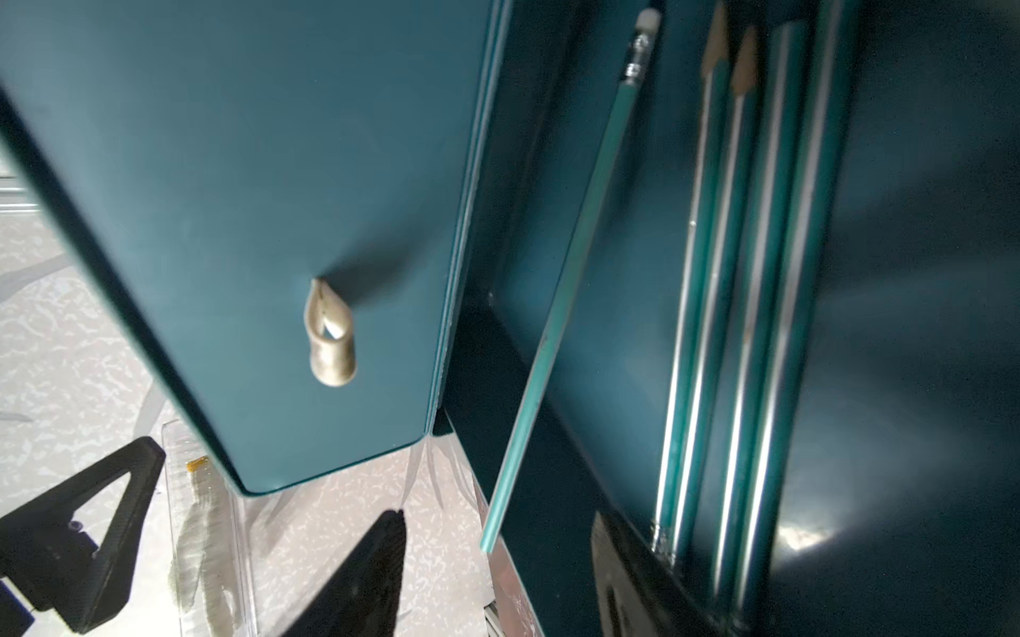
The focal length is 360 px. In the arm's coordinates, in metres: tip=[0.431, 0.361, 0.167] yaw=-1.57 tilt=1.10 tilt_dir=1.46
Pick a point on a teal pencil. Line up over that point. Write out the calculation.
Teal pencil: pixel (646, 29)
Where the gripper would land: (691, 438)
Offset right in the image ≈ -0.036 m
Offset up in the image ≈ 0.120 m
Image right, in the arm's axes = (cos(yaw), sin(yaw)) = (cos(-1.57), sin(-1.57)) = (0.001, -1.000)
Image up, in the arm's axes = (-sin(yaw), cos(yaw)) = (1.000, 0.001)
Move = offset right · image right + offset up · image up = -0.036 · (0.001, -1.000) + 0.120 · (1.000, 0.001) = (0.120, 0.036) m
New position = tip + move = (0.431, 0.361) + (0.120, 0.036) = (0.551, 0.397) m
Distance to move = √(0.120² + 0.036²) = 0.125 m
Lined up before moving (within 0.02 m)? 0.125 ≥ 0.02, so no
